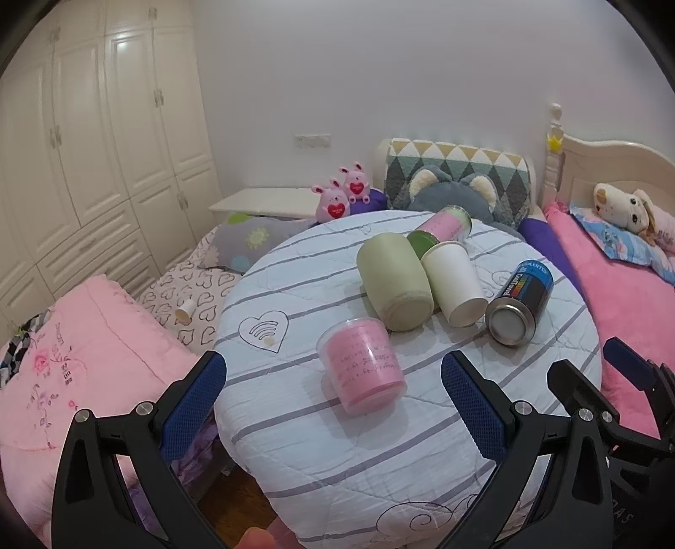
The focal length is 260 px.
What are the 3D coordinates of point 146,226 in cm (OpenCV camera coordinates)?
(-128.4, -35.2, 144.0)

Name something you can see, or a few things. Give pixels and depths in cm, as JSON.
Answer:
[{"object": "round quilted table", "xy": [295, 444], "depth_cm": 19.0}, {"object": "pink cup", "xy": [361, 370], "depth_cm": 19.3}, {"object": "pale green cup", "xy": [395, 285], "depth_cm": 26.9}, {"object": "white paper cup", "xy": [456, 285], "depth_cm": 26.8}]

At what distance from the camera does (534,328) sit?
20.8 centimetres

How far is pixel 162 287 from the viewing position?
3.840 ft

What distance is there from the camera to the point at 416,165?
1029 mm

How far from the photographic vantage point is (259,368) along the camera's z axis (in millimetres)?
260

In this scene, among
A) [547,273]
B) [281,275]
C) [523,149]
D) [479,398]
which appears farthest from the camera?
[523,149]

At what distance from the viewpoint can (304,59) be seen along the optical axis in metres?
1.073

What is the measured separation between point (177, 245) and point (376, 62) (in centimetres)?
178.7

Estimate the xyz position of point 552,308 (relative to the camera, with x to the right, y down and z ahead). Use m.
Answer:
(0.314, 0.044, 0.271)

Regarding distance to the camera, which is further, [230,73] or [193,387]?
[230,73]

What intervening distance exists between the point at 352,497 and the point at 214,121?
2175 millimetres

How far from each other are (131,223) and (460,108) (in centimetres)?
202.5

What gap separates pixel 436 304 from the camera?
31.0 centimetres

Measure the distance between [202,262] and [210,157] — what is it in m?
1.041

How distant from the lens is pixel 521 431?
52 mm

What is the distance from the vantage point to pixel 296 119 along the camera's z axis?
133.7 centimetres

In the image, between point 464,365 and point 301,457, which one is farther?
point 301,457
